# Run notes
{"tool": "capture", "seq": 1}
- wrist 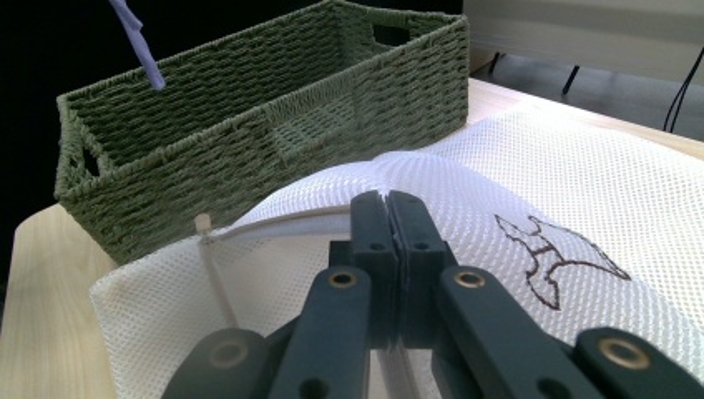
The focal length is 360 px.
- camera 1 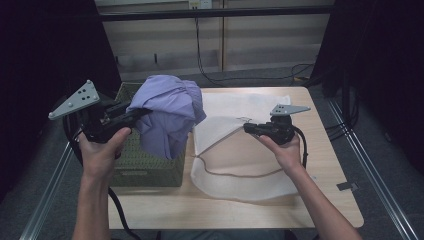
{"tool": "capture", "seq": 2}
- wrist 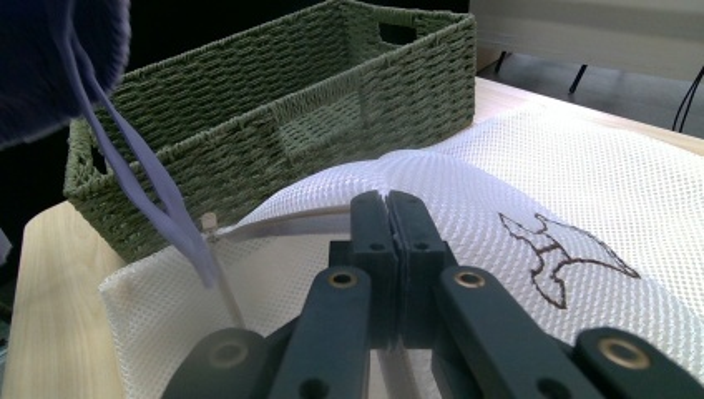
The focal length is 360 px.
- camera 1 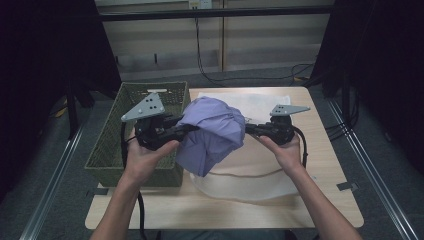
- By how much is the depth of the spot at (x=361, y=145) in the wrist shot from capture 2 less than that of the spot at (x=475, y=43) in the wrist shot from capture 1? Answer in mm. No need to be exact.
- 1212 mm
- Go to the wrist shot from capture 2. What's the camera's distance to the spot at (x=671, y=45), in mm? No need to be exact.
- 1083 mm
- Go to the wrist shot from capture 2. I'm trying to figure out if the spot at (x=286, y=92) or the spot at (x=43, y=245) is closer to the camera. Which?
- the spot at (x=43, y=245)
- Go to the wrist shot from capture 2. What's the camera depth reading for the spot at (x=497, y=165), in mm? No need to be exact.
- 343 mm
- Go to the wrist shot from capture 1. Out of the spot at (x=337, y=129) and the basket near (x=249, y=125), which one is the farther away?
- the spot at (x=337, y=129)
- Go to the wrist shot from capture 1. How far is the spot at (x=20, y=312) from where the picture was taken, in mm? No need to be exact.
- 329 mm
